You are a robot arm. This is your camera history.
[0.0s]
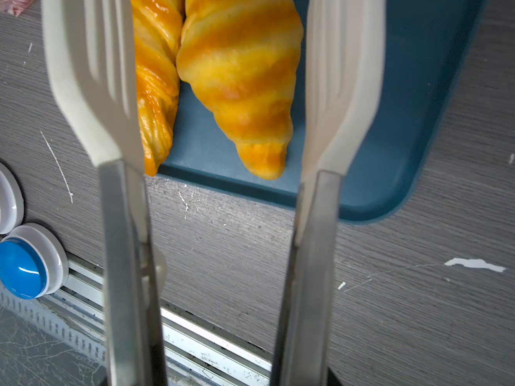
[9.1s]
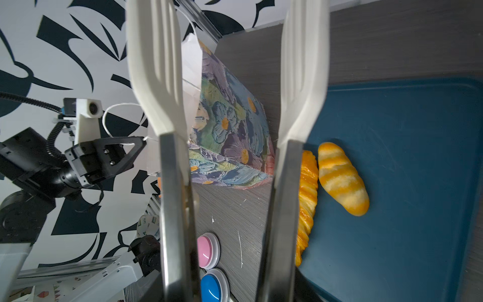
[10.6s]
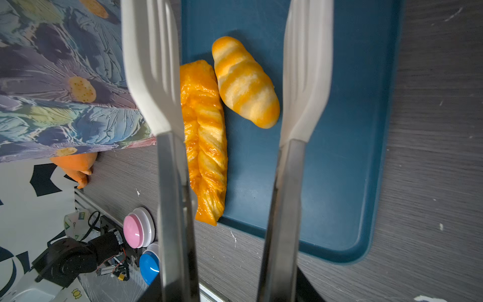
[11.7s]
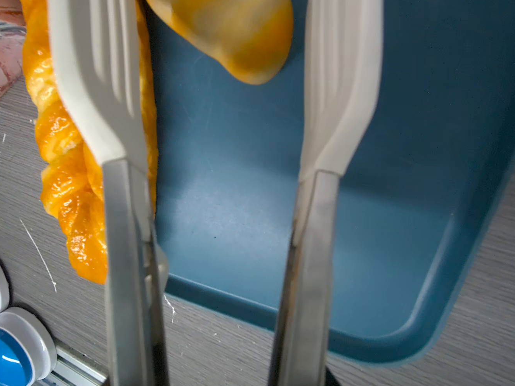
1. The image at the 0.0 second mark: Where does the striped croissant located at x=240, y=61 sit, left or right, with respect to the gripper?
That's right.
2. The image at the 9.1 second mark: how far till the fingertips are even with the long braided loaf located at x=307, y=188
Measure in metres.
0.197 m along the approach axis.
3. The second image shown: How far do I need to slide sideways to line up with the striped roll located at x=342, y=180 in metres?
Just about 0.195 m right.
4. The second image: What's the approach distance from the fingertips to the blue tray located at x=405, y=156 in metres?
0.178 m or so.
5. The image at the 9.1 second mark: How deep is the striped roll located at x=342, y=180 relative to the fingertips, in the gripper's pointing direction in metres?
0.175 m.
